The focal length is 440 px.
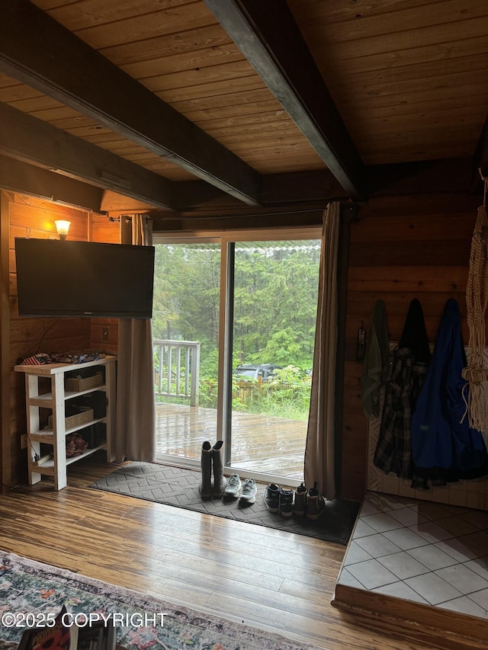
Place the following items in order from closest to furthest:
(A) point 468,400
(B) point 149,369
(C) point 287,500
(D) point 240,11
(D) point 240,11 < (A) point 468,400 < (C) point 287,500 < (B) point 149,369

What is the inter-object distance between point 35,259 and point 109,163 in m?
0.91

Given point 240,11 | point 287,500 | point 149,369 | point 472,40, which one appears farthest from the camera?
point 149,369

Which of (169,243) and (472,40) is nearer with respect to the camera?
(472,40)

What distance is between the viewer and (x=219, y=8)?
101 cm

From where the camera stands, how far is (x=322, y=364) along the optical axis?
3.06 meters

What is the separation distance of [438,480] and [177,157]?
2.54m

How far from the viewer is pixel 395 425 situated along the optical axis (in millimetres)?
2969

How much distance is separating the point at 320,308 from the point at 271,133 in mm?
1236

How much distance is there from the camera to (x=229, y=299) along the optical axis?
11.5ft

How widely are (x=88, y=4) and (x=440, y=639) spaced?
2.76 meters

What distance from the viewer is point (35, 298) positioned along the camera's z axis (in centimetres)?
315

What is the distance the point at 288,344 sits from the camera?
3.41m

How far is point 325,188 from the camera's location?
306 centimetres

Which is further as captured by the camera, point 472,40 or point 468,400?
point 468,400

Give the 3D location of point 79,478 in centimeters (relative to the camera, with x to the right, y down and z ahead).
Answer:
(-128, 120, 344)

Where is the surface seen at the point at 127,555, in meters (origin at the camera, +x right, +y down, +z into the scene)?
(-0.65, 1.29, 2.46)

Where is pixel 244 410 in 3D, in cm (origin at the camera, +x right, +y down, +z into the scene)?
(0, 70, 360)

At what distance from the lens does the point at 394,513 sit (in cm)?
279

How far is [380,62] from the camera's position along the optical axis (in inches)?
62.9

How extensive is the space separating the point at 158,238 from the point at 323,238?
4.75 ft

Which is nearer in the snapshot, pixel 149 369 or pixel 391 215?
pixel 391 215

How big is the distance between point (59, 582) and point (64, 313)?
1.77m
